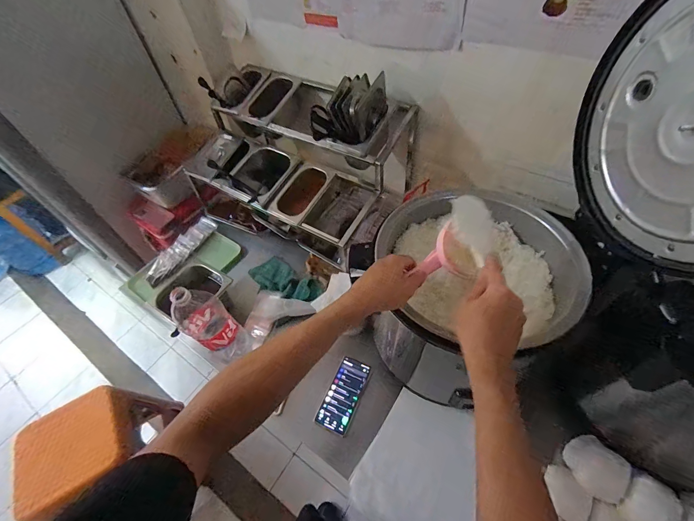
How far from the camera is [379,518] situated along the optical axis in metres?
0.62

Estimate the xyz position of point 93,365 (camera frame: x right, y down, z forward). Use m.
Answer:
(-1.443, 0.597, 1.842)

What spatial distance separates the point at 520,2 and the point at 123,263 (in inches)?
84.94

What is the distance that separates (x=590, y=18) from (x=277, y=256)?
847mm

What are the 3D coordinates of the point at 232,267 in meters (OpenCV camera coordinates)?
(-0.359, 0.021, 1.019)

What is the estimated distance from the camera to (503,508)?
1.035ft

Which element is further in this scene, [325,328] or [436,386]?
[436,386]

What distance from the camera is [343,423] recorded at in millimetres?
709

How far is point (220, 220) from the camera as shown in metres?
1.06

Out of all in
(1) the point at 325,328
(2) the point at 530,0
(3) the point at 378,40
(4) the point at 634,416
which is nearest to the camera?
(1) the point at 325,328

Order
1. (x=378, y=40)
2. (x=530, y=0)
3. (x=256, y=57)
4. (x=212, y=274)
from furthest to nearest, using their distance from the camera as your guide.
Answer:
(x=256, y=57)
(x=212, y=274)
(x=378, y=40)
(x=530, y=0)

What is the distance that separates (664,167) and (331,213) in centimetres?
73.1

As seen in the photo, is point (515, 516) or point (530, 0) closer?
point (515, 516)

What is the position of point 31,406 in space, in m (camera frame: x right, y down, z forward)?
(-1.653, 0.763, 1.697)

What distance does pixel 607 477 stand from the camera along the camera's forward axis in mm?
582

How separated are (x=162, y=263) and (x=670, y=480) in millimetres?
1297

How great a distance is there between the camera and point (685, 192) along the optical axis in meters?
0.43

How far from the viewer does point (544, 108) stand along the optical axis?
2.045ft

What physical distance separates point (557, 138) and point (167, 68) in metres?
1.18

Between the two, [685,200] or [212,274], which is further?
[212,274]

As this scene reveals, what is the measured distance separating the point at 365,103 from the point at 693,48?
0.49 metres

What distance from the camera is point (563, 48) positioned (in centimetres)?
54.4

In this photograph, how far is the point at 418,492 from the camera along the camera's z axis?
0.63m
